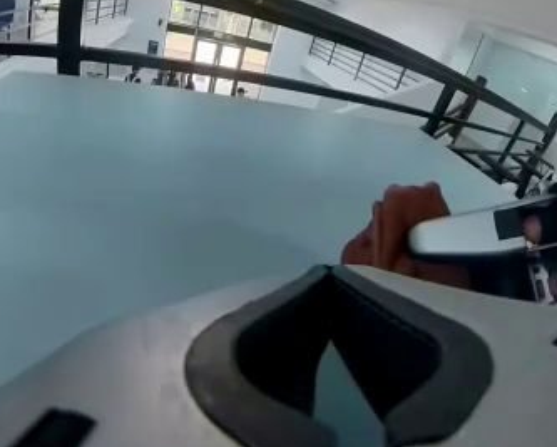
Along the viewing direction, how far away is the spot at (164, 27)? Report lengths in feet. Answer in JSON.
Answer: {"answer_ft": 16.3}
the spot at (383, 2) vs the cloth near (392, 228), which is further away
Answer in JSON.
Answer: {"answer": "spot at (383, 2)"}
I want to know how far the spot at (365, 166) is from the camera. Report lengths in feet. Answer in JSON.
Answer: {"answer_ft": 1.5}
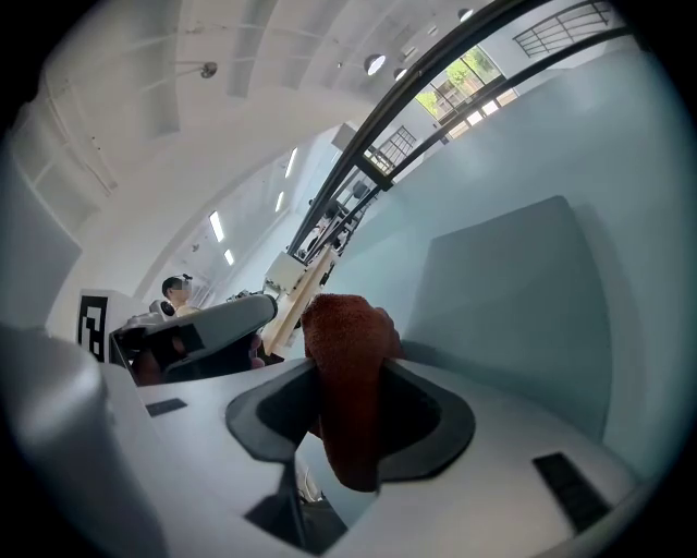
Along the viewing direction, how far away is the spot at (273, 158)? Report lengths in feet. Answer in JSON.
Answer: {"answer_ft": 7.2}
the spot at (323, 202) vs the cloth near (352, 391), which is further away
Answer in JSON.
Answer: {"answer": "spot at (323, 202)"}
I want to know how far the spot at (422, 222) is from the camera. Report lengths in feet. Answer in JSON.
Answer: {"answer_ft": 0.9}
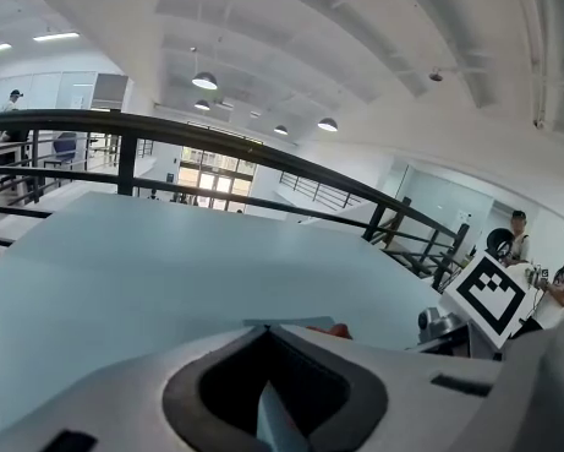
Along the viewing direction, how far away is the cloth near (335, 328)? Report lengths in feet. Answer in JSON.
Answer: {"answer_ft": 0.5}
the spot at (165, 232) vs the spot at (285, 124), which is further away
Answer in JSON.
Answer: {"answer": "spot at (285, 124)"}
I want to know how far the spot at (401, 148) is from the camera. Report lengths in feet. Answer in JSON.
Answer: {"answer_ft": 13.3}
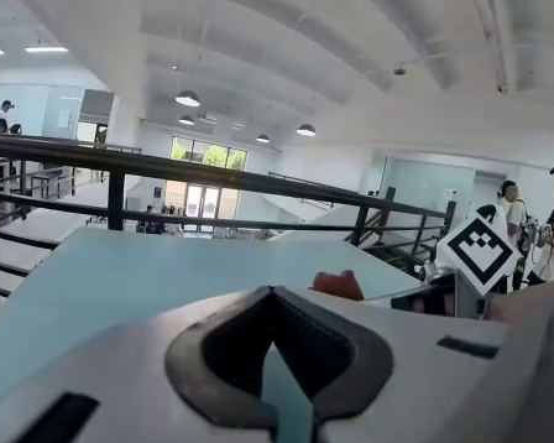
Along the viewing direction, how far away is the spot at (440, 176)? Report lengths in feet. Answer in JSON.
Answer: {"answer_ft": 14.4}
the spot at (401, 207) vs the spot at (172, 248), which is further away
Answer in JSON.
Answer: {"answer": "spot at (401, 207)"}
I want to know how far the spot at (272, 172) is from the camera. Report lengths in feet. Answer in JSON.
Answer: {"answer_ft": 24.1}
